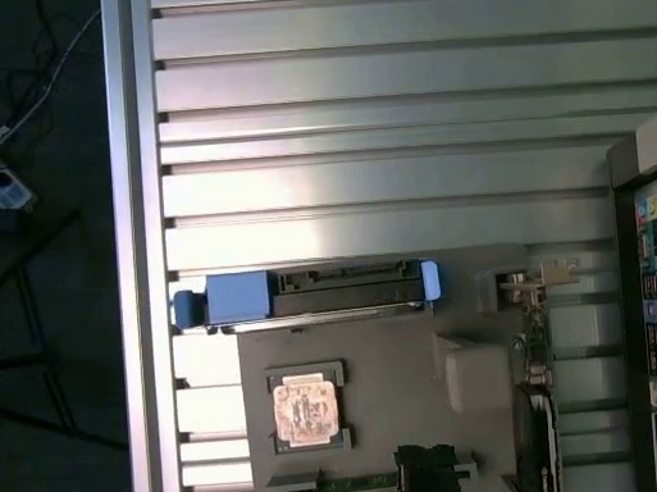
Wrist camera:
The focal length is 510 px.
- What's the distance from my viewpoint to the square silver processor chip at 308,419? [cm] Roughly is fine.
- Roughly 35cm from the viewpoint.
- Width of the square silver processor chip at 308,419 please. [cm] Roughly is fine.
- About 4cm across.
